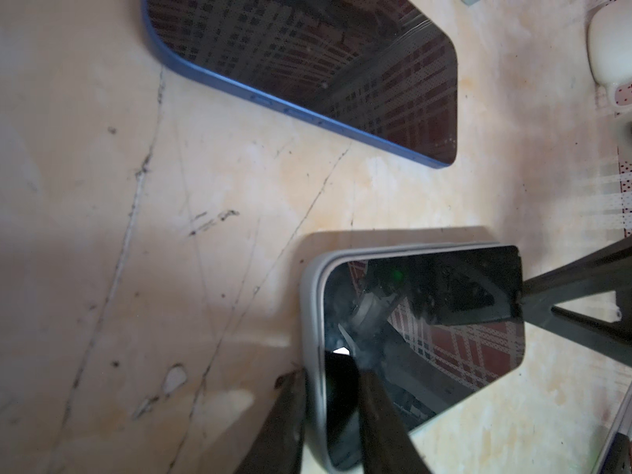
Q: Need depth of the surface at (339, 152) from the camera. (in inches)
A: About 4.4 inches
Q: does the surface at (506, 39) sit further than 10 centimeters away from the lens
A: Yes
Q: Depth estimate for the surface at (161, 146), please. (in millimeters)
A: About 81 millimeters
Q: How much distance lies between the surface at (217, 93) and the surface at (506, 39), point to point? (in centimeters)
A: About 23.4 centimeters
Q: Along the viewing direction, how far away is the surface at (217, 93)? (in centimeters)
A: About 8.9 centimeters
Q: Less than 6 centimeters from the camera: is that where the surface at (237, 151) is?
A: No
